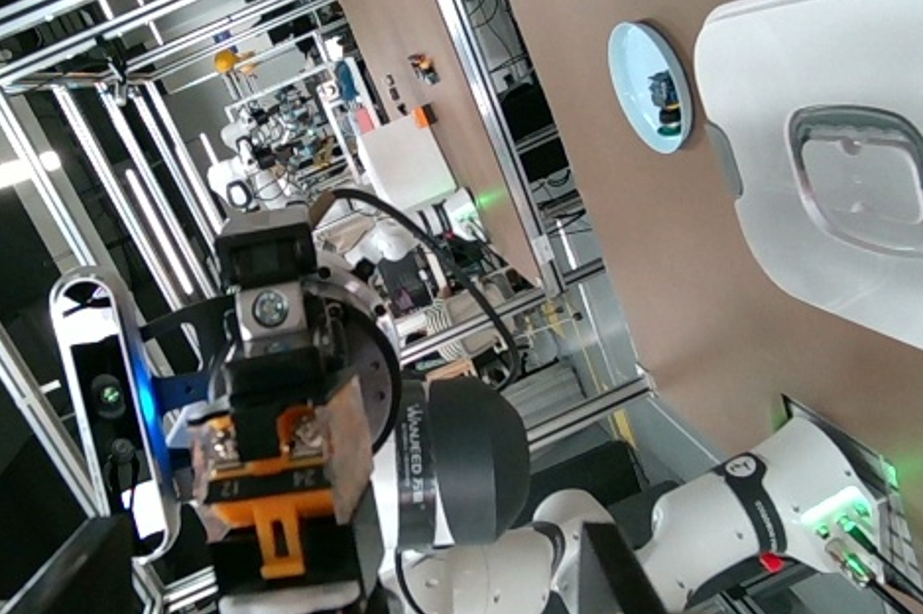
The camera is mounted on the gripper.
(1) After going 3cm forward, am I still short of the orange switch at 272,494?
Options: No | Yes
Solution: No
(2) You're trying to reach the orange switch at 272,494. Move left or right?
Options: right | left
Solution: left
